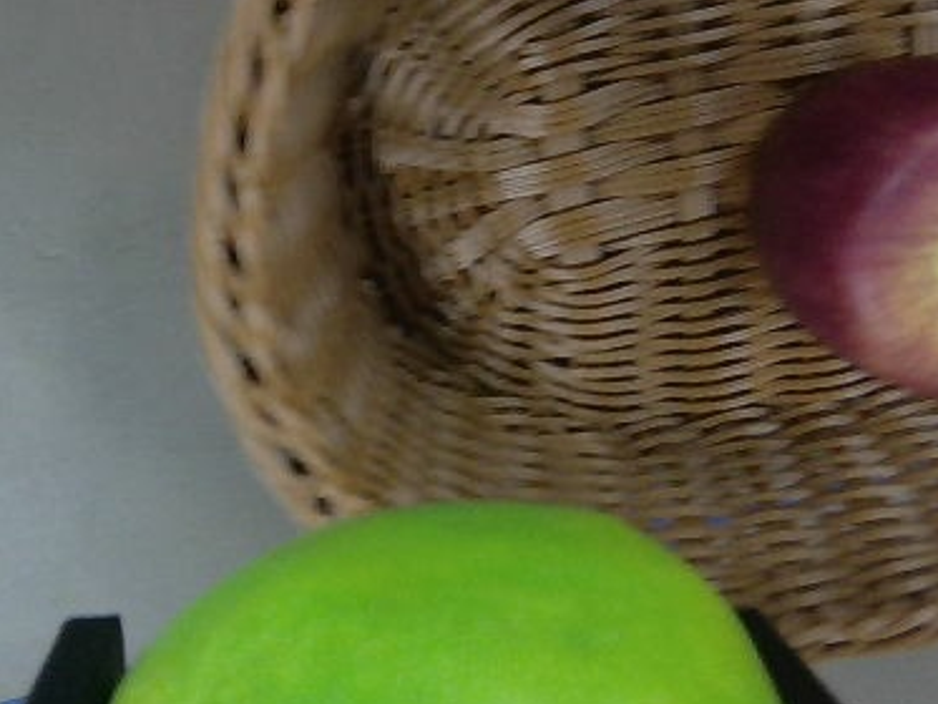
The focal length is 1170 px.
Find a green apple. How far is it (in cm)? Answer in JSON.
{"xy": [471, 670], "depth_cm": 12.1}
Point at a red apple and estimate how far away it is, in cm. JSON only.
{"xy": [934, 199], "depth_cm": 24.6}
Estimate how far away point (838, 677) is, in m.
0.369
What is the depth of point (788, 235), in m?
0.271
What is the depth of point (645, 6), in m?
0.293
